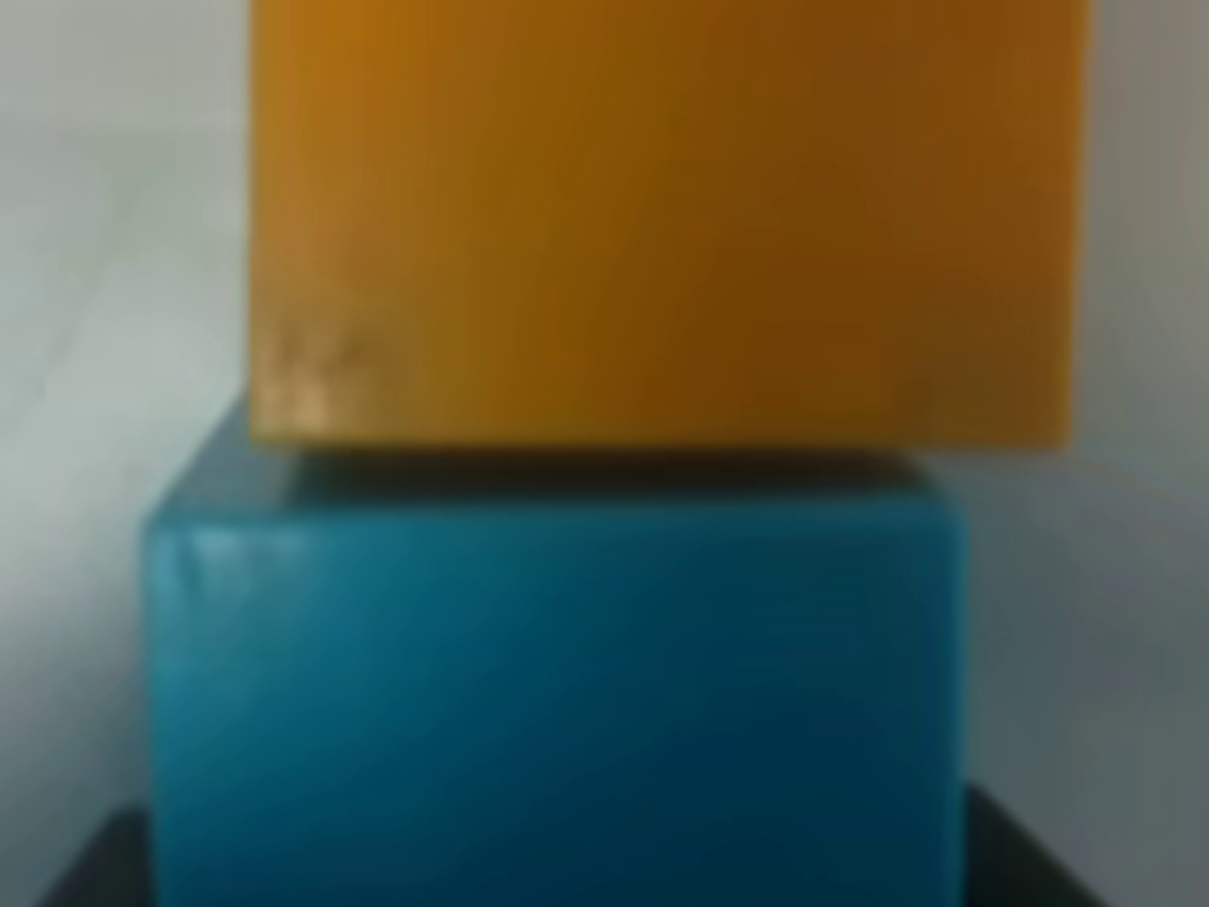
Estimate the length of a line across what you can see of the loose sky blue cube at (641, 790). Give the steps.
Physical span ~ 4.1 cm
Opposite edges: (152, 790), (960, 790)
Span in the image = 960 - 152 = 808 px
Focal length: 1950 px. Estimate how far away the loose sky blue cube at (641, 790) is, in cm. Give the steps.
Depth = focal length * physical span / span in the image = 1950 * 4.1 / 808 = 9.9 cm
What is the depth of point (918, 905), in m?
0.100
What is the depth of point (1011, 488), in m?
0.123
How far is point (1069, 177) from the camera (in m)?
0.092
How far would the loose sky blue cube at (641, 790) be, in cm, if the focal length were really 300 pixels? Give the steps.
Depth = focal length * physical span / span in the image = 300 * 4.1 / 808 = 1.5 cm
